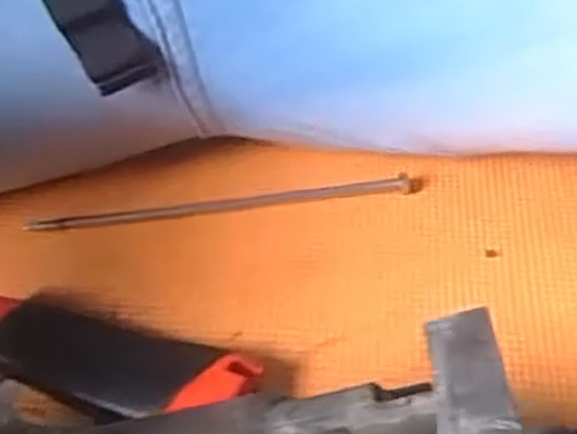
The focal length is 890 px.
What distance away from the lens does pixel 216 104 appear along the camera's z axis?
383mm

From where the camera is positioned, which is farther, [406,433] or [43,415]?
[43,415]

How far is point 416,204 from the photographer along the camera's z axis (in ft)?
1.35

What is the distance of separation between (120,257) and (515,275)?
17.9cm

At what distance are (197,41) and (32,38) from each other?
0.232 feet

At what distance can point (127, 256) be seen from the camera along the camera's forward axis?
415mm

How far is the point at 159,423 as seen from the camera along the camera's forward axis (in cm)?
27.6

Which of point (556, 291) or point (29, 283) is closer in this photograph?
point (556, 291)

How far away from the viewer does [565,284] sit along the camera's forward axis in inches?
14.64

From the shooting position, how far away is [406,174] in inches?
16.52

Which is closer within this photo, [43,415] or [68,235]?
[43,415]

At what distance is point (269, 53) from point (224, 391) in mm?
132

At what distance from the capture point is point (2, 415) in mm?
365

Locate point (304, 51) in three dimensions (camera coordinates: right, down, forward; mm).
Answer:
(6, -65, 352)

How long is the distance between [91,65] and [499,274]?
19.0 cm

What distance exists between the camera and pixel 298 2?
0.34 m

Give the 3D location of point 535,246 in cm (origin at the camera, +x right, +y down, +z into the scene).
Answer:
(10.9, 1.3, 38.6)

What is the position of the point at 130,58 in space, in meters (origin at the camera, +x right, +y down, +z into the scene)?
(-0.062, -0.062, 0.351)

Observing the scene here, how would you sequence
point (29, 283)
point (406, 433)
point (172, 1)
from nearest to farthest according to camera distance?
point (406, 433) < point (172, 1) < point (29, 283)

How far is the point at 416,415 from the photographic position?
242 mm

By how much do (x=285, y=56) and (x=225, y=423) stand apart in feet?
0.51

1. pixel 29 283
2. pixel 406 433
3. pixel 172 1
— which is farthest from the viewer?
pixel 29 283

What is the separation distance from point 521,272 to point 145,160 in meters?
0.19
